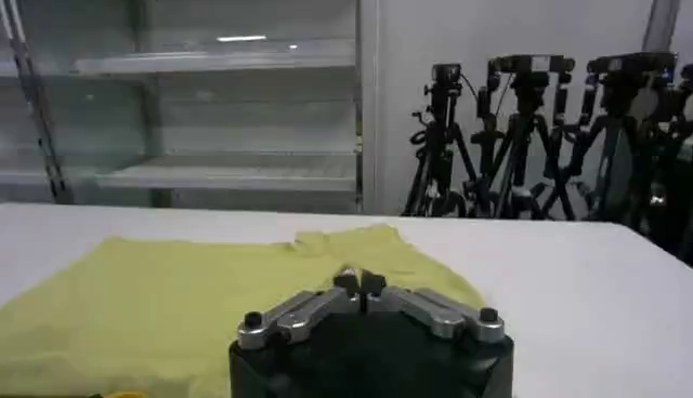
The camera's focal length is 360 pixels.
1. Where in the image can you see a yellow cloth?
<161, 303>
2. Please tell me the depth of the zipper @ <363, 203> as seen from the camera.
The camera can't see the zipper from here.
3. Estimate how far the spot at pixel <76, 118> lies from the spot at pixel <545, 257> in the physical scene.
About 138.5 cm.
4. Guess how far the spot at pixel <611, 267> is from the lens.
About 44.2 cm.
